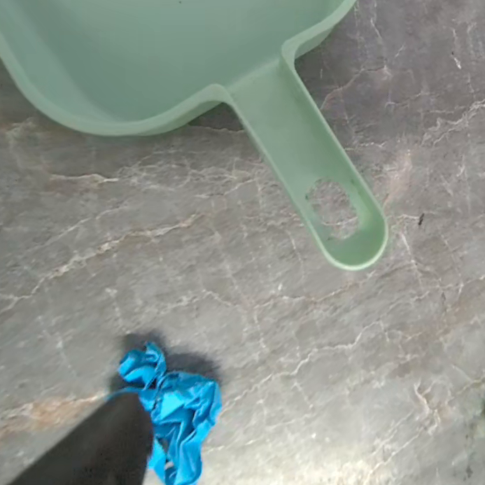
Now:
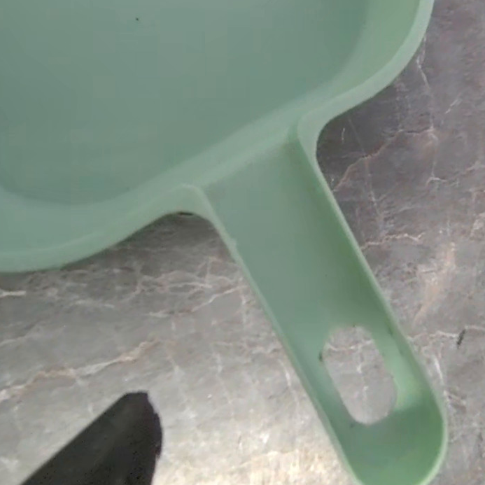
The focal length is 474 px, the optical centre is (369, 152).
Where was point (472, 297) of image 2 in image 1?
[427, 189]
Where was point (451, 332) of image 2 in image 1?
[413, 215]
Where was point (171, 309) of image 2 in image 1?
[211, 192]
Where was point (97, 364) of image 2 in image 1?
[164, 228]
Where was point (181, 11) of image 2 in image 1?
out of view
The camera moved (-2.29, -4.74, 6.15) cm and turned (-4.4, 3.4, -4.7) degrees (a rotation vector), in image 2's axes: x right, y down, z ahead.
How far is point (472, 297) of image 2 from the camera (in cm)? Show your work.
Same point in image 1: (427, 189)
Lens distortion: small, but non-square pixels can throw off triangulation
Estimated depth ≈ 16.9 cm
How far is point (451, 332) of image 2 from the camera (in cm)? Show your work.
Same point in image 1: (413, 215)
Lens distortion: small, but non-square pixels can throw off triangulation
Estimated depth ≈ 16.7 cm
